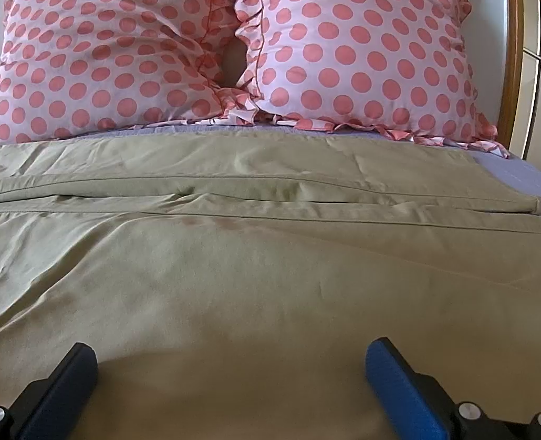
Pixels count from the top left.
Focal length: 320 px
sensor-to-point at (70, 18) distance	15.4 inches
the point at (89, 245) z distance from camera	6.3 inches
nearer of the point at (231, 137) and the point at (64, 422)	the point at (64, 422)
